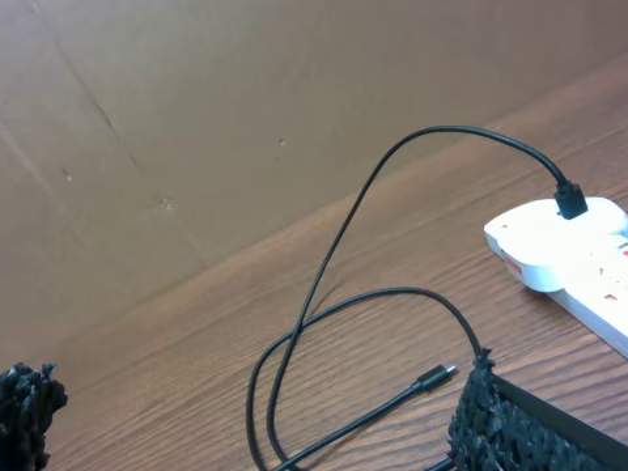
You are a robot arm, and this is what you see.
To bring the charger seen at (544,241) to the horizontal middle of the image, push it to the left.
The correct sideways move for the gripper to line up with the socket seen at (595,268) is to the right.
